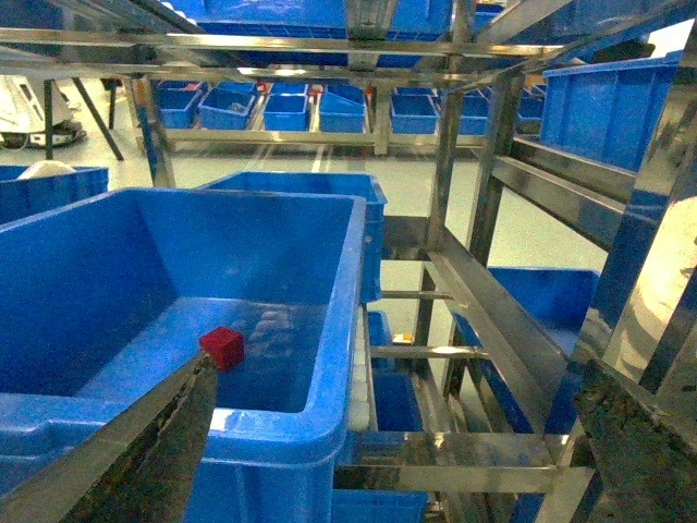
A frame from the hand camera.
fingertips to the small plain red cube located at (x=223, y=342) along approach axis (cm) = 30.6
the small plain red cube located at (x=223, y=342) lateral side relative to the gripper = left
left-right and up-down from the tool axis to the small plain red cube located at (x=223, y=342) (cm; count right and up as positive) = [-16.5, -24.6]
